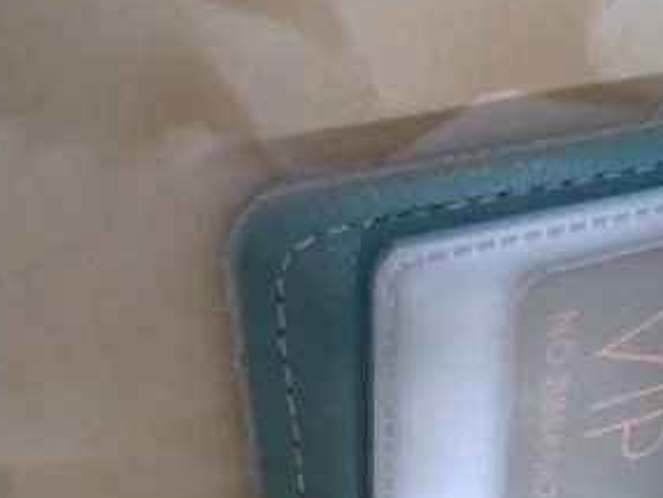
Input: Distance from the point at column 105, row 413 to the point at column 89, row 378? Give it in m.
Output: 0.004 meters
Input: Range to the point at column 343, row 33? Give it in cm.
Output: 6.8 centimeters
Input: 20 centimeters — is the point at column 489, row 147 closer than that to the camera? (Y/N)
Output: Y
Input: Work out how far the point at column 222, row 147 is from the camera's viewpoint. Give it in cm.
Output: 6.9 centimeters
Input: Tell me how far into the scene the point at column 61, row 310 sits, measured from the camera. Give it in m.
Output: 0.070 meters
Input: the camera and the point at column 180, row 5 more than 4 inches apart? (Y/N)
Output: N
